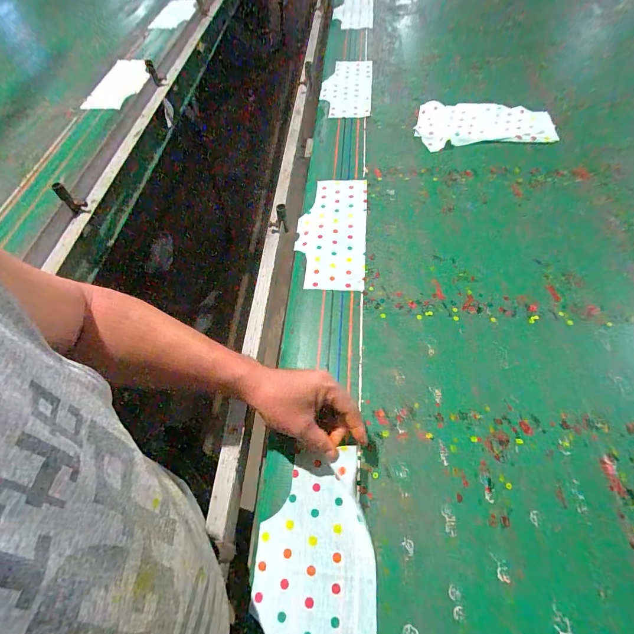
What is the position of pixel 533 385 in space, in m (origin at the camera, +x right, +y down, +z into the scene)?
(0.303, 0.096, 0.489)

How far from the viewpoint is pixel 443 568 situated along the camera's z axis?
0.387 meters

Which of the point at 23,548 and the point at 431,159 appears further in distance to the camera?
the point at 431,159

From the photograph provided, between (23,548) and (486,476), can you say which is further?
(486,476)

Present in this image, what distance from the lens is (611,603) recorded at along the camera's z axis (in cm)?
36.6

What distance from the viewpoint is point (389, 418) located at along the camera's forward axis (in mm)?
473

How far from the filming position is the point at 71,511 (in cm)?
20.6

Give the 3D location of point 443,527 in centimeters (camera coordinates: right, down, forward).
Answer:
(14.7, 24.5, 40.6)

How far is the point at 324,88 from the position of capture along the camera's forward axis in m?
0.985

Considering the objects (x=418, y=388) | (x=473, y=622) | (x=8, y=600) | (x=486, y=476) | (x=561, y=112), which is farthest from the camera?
(x=561, y=112)

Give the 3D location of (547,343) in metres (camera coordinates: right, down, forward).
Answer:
(0.345, 0.039, 0.522)

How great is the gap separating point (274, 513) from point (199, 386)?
18.1 centimetres

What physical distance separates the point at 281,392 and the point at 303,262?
0.317m

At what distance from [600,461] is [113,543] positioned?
20.89 inches

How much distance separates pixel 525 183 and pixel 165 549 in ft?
2.791

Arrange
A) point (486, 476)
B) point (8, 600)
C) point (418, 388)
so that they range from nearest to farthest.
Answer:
1. point (8, 600)
2. point (486, 476)
3. point (418, 388)

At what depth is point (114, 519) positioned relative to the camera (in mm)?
229

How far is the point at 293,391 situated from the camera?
40.8cm

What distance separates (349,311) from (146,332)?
0.303 m

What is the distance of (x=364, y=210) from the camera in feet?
2.291

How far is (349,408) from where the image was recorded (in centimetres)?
41.2

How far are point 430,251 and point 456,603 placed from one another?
0.499 metres

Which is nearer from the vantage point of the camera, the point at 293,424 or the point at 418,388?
the point at 293,424
